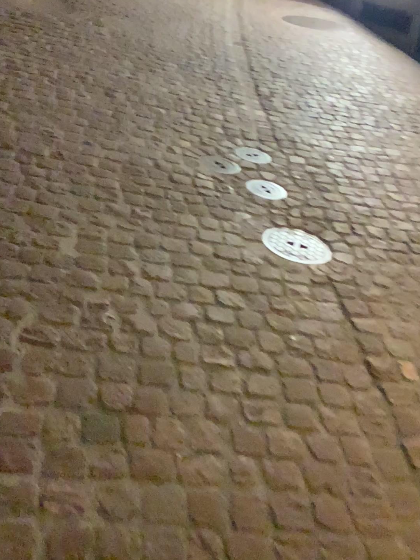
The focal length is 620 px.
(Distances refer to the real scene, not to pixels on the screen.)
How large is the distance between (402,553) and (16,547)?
859 millimetres

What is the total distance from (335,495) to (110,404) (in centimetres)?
61

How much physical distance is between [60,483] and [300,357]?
2.82 ft

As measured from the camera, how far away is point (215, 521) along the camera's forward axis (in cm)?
142

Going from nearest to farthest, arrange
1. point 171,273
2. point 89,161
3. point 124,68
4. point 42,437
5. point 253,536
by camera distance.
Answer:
point 253,536 < point 42,437 < point 171,273 < point 89,161 < point 124,68

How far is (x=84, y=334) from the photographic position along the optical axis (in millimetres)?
1839

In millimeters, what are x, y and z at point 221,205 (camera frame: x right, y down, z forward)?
(51, -332, 2764)

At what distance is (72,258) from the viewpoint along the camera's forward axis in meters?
2.15

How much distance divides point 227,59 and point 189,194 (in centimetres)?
256

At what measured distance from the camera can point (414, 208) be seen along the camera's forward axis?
3156mm

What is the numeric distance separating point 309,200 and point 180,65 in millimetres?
1970

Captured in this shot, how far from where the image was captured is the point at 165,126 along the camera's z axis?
3384mm

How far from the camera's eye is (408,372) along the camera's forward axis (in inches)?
79.1

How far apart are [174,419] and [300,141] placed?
246cm

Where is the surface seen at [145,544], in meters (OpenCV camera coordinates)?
(-0.14, 0.56, 1.33)

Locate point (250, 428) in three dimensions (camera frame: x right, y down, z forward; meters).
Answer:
(0.11, 0.40, 1.67)

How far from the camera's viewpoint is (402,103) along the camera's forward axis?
4909 millimetres

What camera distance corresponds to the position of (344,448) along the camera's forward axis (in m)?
1.68

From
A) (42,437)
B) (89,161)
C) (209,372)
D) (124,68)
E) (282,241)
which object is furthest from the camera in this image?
(124,68)

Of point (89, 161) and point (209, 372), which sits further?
point (89, 161)

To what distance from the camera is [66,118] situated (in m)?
3.14

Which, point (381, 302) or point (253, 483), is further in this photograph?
point (381, 302)
